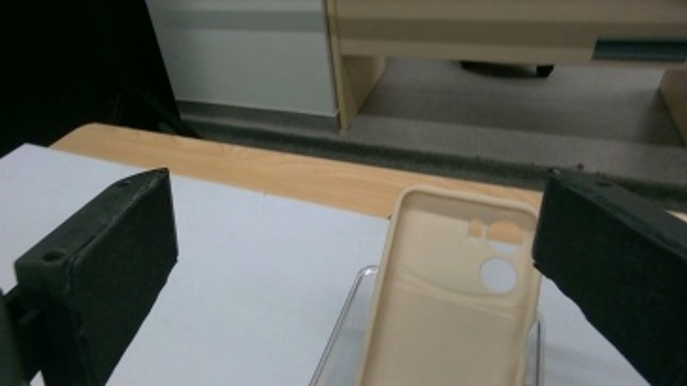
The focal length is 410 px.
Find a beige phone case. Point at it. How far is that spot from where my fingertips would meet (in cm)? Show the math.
Where the fingertips would meet: pixel (349, 183), depth ≈ 11.2 cm
Beige phone case: pixel (458, 281), depth ≈ 22.4 cm
Ahead = object depth − fingertip depth = 22.4 − 11.2 = 11.2 cm
Right of the fingertips ≈ 6.9 cm
Down from the fingertips ≈ 6.1 cm
Distance = √(ahead² + right² + down²) = √(11.2² + 6.9² + 6.1²) = 14.5 cm
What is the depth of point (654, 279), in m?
0.065
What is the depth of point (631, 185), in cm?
122.7
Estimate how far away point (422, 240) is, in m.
0.235
